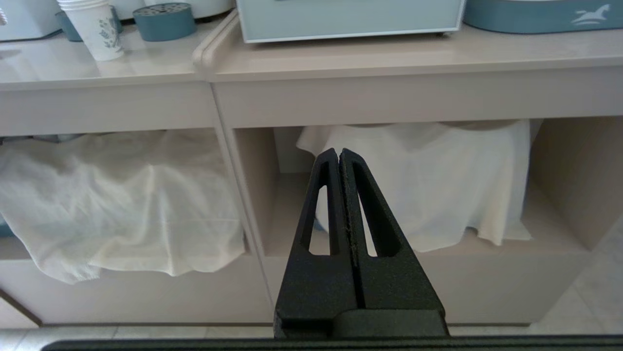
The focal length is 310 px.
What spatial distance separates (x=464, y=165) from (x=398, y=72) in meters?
0.336

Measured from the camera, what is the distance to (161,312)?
3.342 ft

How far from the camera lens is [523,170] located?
749 mm

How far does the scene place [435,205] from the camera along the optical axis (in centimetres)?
75.9

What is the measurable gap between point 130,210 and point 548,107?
94.1 cm

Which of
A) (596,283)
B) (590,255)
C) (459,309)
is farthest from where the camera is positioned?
(596,283)

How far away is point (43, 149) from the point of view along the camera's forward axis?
2.948 feet

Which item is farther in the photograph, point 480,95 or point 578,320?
point 578,320

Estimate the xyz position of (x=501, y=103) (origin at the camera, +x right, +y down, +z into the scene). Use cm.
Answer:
(31.4, -11.8, 52.2)

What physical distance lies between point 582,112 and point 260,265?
0.754 m

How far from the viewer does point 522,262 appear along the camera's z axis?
0.803 m

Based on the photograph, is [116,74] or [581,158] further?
[581,158]

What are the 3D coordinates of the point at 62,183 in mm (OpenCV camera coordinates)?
(-659, 22, 830)

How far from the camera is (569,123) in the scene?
0.825m

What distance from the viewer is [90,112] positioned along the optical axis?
0.559m

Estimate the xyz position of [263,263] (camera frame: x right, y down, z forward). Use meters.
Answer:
(-0.130, 0.231, 0.831)

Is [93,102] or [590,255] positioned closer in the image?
[93,102]

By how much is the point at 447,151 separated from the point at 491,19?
10.41 inches

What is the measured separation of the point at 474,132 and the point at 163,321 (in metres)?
1.099

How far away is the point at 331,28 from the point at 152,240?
2.220 feet

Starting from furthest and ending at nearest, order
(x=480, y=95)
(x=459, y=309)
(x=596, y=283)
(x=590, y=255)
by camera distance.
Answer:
1. (x=596, y=283)
2. (x=459, y=309)
3. (x=590, y=255)
4. (x=480, y=95)

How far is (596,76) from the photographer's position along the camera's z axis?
48.7 centimetres

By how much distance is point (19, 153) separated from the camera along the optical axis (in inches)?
34.70
